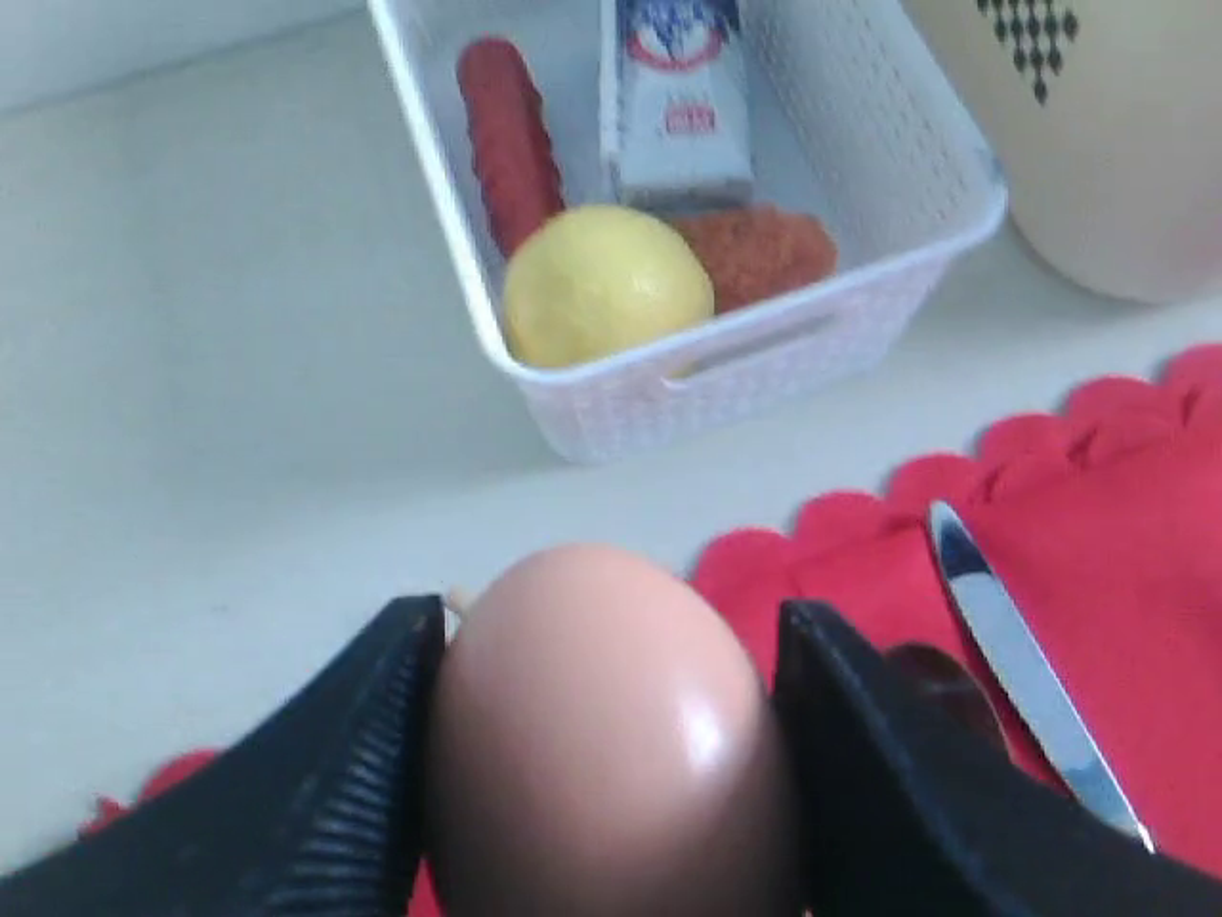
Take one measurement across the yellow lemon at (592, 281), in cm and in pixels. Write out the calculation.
Actual span ≈ 5.9 cm
Edges: (506, 310), (689, 249)
Apparent span = √((689 − 506)² + (310 − 249)²) = 193 px
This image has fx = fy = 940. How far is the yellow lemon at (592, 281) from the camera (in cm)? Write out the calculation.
Distance from the camera = focal length × actual span / apparent span = 940 × 5.9 / 193 = 28.7 cm
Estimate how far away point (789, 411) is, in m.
0.33
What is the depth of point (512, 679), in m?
0.09
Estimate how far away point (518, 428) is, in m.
0.33
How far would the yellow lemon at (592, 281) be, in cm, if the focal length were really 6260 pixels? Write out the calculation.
Distance from the camera = focal length × actual span / apparent span = 6260 × 5.9 / 193 = 191.4 cm
